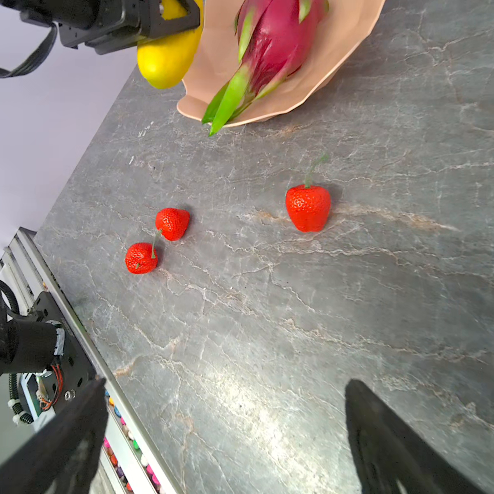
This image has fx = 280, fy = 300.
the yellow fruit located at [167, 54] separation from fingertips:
228 millimetres
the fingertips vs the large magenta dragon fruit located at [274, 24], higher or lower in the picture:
Lower
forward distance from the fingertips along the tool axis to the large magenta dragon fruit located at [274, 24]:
248 millimetres
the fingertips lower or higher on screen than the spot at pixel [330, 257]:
Lower
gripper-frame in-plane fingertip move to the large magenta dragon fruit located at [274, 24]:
Right: 51 millimetres; up: 138 millimetres
